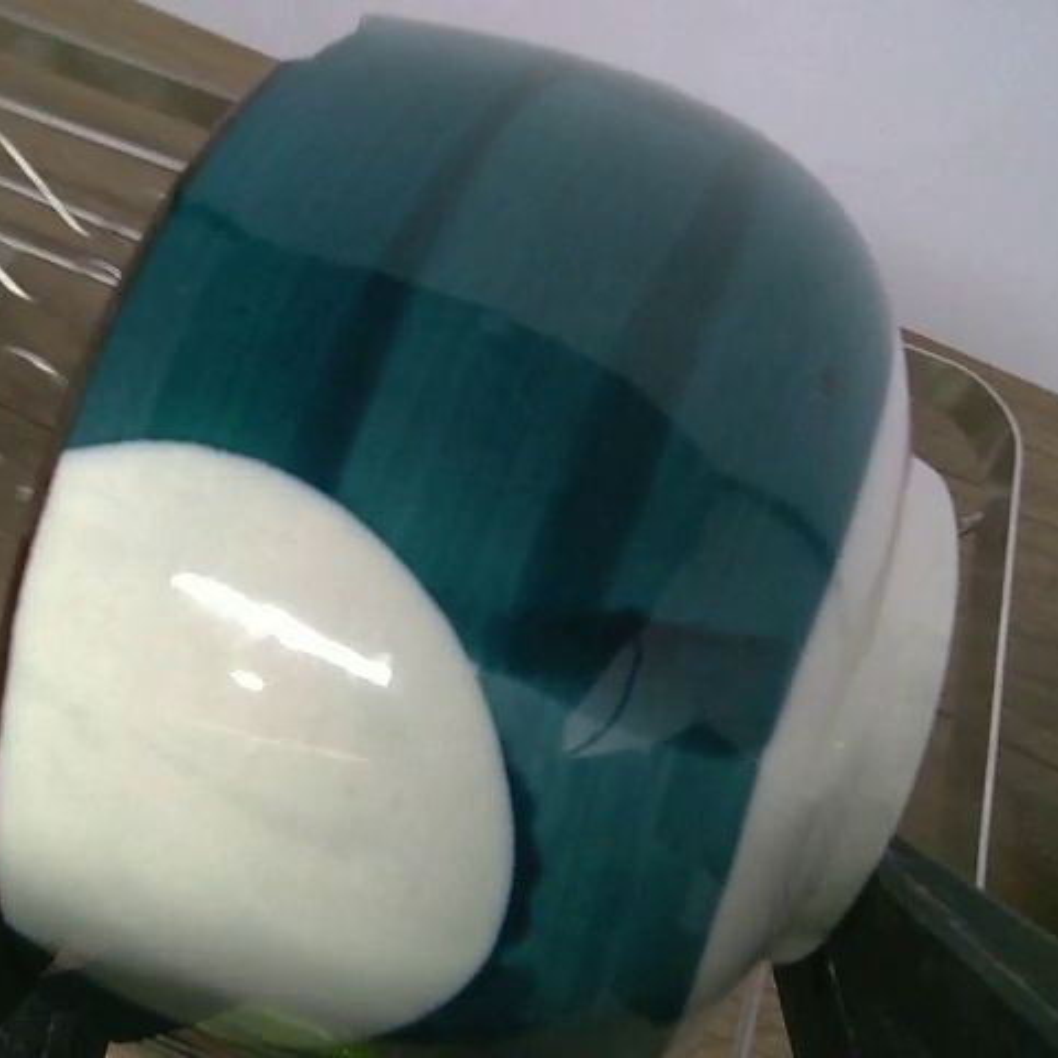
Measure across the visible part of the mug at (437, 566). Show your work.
True size ~ 6.1 cm
Edges: (58, 458), (934, 709)
Size in the image = sqrt((934 - 58)**2 + (709 - 458)**2) = 911 px
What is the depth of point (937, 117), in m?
0.306
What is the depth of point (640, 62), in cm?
34.2
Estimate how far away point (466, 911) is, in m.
0.053
